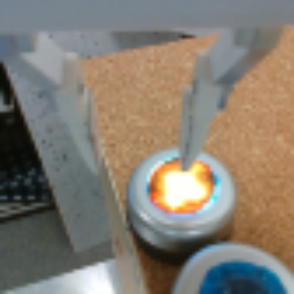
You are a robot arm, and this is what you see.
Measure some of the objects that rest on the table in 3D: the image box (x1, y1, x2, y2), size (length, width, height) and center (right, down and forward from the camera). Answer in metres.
- round silver tin: [126, 147, 238, 252], [0.064, 0.063, 0.040], [0.022, 0.038, 0.233] m

